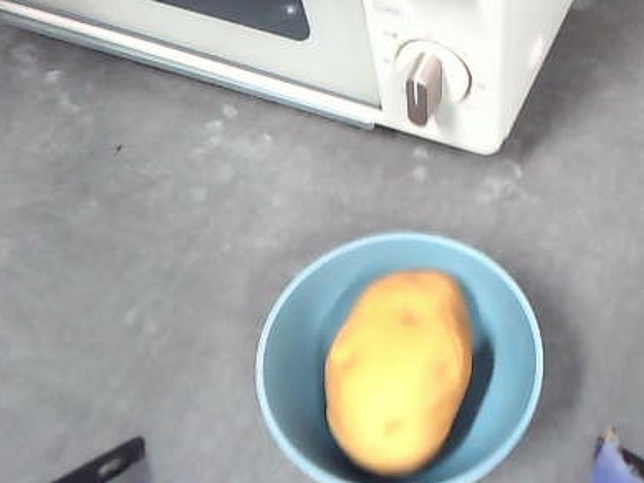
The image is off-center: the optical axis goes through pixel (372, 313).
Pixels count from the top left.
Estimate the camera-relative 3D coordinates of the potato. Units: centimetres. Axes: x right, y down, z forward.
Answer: [1.2, 1.7, 31.3]
